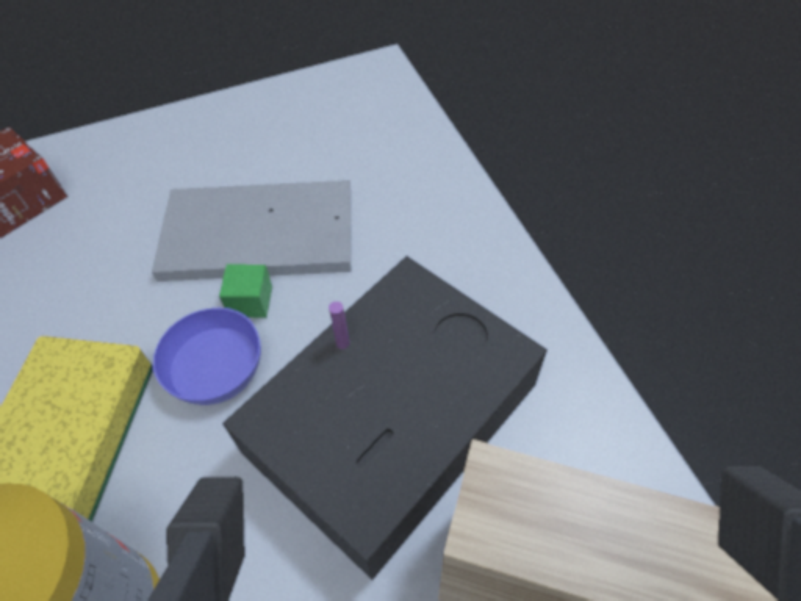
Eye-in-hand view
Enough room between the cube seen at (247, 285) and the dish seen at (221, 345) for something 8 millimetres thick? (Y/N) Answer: N.
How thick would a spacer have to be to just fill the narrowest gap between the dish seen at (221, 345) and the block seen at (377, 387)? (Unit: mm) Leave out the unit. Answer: 28
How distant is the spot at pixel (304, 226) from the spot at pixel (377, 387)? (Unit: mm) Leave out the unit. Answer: 176
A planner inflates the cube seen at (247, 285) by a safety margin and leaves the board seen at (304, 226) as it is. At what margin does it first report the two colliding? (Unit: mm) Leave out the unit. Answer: 8
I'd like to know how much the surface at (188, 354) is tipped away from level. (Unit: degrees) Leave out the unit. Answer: 1
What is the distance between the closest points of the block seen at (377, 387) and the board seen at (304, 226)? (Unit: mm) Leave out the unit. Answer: 48
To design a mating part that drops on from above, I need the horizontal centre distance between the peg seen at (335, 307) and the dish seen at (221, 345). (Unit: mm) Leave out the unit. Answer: 96
